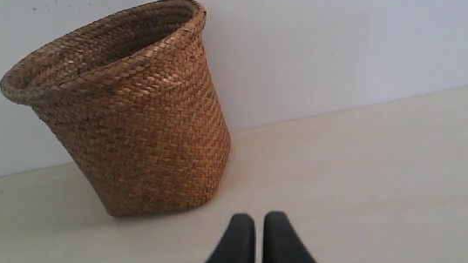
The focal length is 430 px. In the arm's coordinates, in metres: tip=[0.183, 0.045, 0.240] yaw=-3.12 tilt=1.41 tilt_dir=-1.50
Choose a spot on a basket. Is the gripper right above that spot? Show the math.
Basket: at (123, 90)
Spot straight below the gripper: below the image
Gap right in the image ≈ -0.174 m
Gap up in the image ≈ 0.345 m
Image right, in the arm's axes = (cos(yaw), sin(yaw)) = (cos(-3.12), sin(-3.12)) = (-1.000, -0.022)
Image up, in the arm's axes = (-sin(yaw), cos(yaw)) = (0.022, -1.000)
Move = gap right * image right + gap up * image up = -0.174 * (-1.000, -0.022) + 0.345 * (0.022, -1.000) = (0.182, -0.341) m
New position = tip + move = (0.183, 0.045) + (0.182, -0.341) = (0.365, -0.296) m
Length of the move = sqrt(0.182^2 + (-0.341)^2) = 0.387 m
Lined up (within 0.02 m)? 0.387 >= 0.02, so no
